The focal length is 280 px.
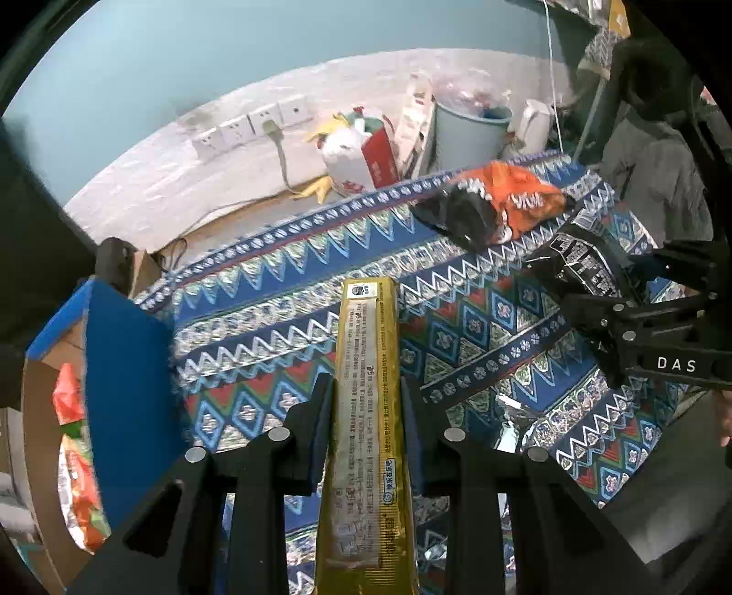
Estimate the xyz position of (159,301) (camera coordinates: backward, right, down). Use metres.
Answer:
(-0.266, -0.239, -0.008)

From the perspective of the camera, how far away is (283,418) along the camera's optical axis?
21.0 centimetres

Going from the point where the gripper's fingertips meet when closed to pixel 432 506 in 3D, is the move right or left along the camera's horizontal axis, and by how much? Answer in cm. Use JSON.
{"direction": "right", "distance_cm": 5.2}

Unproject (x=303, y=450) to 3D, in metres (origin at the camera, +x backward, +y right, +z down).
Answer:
(-0.074, -0.018, 0.041)

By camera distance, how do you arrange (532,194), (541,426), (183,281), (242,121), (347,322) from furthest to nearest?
(242,121)
(183,281)
(532,194)
(541,426)
(347,322)

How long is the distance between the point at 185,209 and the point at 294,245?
28.34 inches

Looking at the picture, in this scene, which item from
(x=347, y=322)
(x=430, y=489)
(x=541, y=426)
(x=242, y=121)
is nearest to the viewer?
(x=430, y=489)

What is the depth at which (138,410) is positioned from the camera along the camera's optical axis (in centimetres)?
16.0

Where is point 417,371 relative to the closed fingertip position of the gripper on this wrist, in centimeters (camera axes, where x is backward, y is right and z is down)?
(-10.0, 4.5, 1.9)

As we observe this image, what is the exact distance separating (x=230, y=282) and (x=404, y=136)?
28.17 inches

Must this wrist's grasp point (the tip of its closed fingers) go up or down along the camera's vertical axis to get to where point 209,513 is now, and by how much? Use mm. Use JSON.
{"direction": "down", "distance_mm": 18}

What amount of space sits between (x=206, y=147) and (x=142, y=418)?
74.0 cm

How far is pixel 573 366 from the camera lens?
8.43 inches

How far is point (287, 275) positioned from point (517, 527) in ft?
0.87

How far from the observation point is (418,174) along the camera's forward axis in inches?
31.14

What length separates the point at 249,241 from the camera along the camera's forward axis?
275mm

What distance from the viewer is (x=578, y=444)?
17.1 cm

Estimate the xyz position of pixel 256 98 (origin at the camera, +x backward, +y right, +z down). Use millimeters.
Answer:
(-544, -282, -550)

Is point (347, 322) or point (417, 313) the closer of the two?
point (347, 322)

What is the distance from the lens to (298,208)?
2.747 ft

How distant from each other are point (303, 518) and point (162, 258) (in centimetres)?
99.6

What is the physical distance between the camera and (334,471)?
0.09 meters

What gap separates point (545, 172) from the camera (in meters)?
0.31

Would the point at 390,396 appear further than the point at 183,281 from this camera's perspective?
No

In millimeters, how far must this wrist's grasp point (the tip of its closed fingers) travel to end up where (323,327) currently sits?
126

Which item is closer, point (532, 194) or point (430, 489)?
point (430, 489)

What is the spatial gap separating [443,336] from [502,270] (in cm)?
10.3
